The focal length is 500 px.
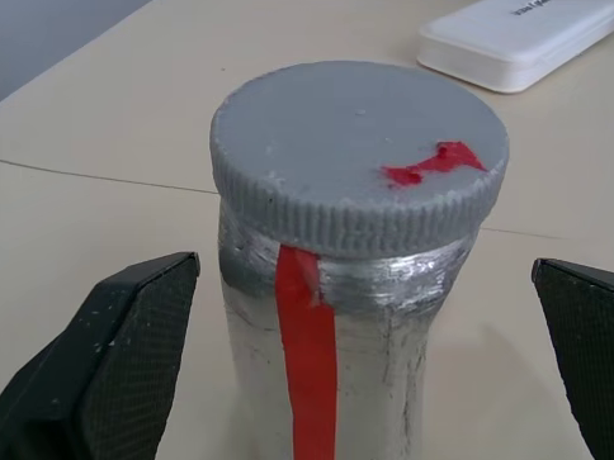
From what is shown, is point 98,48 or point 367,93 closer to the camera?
point 367,93

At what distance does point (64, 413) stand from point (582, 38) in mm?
369

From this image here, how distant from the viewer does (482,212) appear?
0.070 m

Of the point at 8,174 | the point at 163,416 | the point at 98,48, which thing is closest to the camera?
the point at 163,416

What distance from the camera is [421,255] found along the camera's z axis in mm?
69

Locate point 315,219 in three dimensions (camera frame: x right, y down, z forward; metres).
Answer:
(0.001, -0.001, 0.065)

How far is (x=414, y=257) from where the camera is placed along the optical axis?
6.9 centimetres

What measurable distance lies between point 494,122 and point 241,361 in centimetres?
6.3

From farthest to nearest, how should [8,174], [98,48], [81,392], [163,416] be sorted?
[98,48] > [8,174] > [163,416] > [81,392]

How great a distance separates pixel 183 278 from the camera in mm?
95

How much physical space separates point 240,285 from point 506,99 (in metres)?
0.264

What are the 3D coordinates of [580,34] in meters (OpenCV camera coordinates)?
(0.179, -0.128, 0.318)

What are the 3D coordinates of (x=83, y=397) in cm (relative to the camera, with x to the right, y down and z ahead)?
(-2.6, 2.0, 5.9)

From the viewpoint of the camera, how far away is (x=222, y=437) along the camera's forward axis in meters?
0.119

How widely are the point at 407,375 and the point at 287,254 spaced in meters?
0.037

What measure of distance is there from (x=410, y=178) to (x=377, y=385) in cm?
3.9

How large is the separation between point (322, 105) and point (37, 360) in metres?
0.056

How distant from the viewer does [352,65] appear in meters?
0.096

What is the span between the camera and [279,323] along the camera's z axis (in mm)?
78

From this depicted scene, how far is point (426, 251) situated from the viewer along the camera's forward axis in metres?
0.069

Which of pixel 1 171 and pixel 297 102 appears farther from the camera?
pixel 1 171

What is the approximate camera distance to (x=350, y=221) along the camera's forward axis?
0.064 m

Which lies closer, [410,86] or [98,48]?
[410,86]
